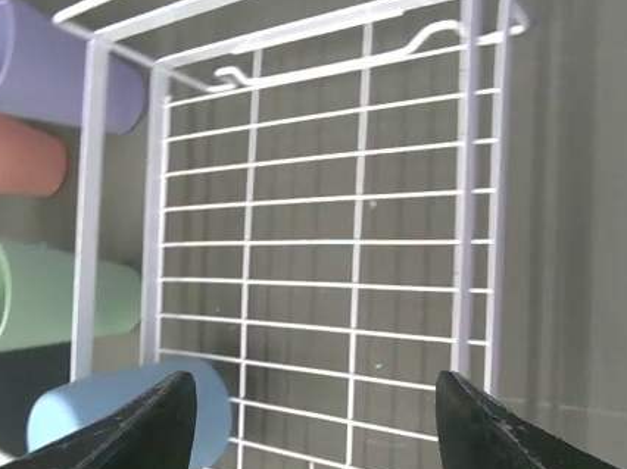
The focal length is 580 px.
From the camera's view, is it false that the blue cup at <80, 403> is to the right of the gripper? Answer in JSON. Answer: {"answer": "yes"}
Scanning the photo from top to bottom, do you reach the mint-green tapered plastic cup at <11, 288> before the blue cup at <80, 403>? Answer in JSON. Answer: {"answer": "yes"}
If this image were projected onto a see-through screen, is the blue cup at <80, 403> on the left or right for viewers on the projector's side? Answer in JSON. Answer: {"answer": "left"}
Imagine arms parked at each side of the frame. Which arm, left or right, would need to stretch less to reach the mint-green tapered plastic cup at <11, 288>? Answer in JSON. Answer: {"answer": "left"}
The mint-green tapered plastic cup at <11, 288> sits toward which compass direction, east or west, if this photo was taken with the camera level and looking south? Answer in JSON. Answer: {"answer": "east"}
